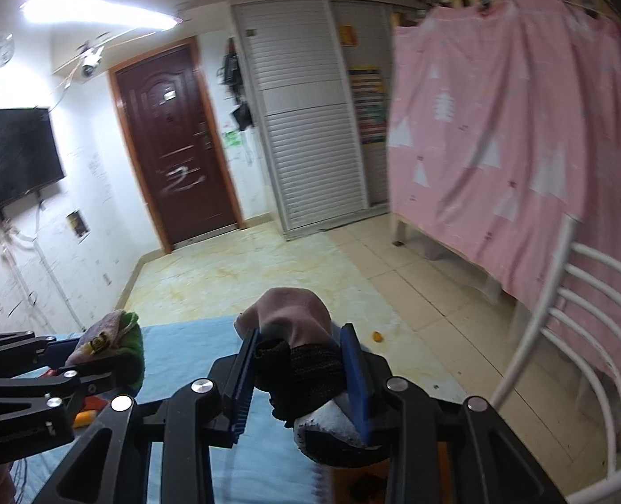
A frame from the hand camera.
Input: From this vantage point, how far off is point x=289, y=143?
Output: 193.6cm
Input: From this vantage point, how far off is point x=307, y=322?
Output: 11.4cm
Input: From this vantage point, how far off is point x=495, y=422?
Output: 5.4cm
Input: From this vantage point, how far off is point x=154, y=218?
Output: 236.9cm
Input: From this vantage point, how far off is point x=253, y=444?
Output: 18.4cm
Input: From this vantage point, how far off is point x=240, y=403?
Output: 7.8cm
